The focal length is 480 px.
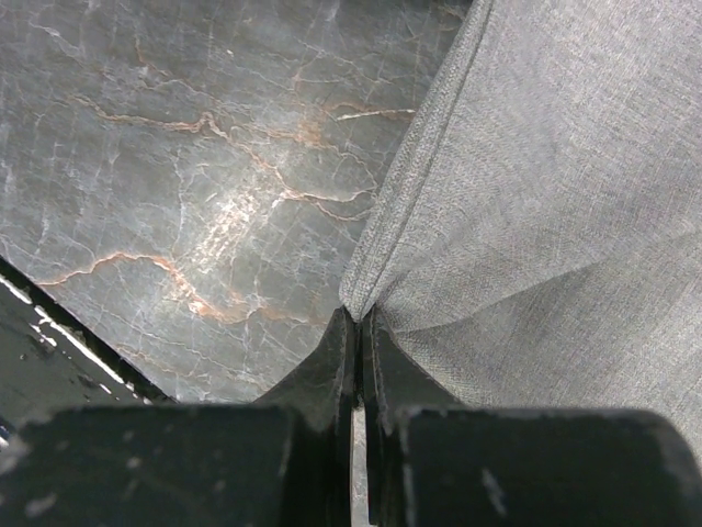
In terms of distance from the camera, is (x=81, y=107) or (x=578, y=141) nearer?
(x=578, y=141)

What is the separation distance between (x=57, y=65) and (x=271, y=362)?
162 millimetres

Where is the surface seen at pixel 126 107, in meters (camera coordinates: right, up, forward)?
(-0.099, 0.069, 0.211)

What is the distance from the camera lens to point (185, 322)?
0.22m

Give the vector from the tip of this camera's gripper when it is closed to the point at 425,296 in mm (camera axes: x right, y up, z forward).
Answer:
(28, 3, 49)

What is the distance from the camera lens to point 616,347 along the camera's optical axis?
0.19 metres

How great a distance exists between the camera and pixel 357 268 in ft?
0.67

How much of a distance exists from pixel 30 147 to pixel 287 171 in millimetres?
119

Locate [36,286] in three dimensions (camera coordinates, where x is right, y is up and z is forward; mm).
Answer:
(-147, -10, 225)

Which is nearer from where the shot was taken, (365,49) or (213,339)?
(365,49)

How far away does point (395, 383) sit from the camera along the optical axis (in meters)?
0.09

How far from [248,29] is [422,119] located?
0.274ft

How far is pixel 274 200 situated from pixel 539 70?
12.1 cm

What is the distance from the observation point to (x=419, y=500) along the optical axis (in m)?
0.03

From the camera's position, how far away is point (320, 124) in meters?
0.20

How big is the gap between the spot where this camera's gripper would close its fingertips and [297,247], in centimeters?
7.1

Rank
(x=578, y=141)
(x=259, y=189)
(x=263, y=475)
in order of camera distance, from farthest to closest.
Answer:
(x=259, y=189), (x=578, y=141), (x=263, y=475)

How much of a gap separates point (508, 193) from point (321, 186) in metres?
0.08

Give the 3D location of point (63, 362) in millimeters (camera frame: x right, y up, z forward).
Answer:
(-136, -47, 226)

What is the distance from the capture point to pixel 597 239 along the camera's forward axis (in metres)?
0.19

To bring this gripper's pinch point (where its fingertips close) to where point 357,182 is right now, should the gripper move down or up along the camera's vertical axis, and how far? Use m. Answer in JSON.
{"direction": "up", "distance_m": 0.052}

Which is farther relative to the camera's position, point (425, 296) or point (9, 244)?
point (9, 244)

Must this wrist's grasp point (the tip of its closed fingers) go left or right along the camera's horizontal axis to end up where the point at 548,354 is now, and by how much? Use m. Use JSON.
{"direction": "right", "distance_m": 0.080}

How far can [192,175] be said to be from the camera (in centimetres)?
21.1

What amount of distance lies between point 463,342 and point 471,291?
22mm

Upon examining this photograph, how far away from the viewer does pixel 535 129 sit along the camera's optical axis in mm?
188

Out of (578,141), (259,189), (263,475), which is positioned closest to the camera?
(263,475)
